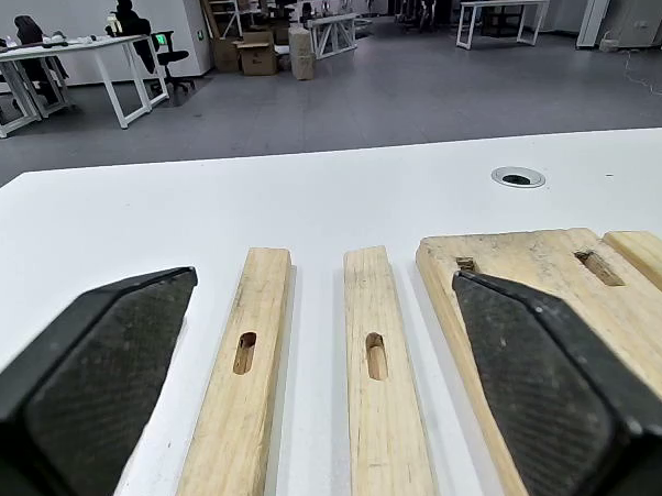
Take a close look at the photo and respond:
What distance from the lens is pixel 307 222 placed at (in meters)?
0.350

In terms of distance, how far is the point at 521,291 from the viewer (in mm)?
70

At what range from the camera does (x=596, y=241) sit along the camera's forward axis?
0.259 metres

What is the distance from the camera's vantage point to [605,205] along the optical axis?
35.1cm

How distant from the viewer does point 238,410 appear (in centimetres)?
16.3

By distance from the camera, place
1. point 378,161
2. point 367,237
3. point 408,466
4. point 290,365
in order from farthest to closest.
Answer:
point 378,161 > point 367,237 > point 290,365 > point 408,466

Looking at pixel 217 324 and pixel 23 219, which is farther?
pixel 23 219

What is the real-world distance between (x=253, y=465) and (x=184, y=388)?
0.083 metres

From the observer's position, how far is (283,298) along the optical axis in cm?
23.3

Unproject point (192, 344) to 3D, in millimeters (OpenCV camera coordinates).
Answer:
(-96, 68, 230)

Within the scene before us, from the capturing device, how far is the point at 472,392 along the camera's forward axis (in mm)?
184

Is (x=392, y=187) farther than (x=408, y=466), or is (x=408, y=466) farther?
(x=392, y=187)

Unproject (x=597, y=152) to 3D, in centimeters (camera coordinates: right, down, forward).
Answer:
(36.1, -12.9, 45.5)

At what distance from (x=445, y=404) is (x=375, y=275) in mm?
95

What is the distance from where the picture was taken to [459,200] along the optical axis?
37.2cm

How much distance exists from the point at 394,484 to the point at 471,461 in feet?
0.174

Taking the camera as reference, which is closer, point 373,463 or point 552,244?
point 373,463

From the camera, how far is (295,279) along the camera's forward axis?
0.278m

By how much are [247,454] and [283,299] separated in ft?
0.339

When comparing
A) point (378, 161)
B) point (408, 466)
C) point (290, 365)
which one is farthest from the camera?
point (378, 161)

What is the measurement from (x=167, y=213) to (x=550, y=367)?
0.397m

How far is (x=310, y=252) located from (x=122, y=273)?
0.551 feet

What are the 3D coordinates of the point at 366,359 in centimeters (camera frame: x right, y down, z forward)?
(2.0, 6.3, 18.5)
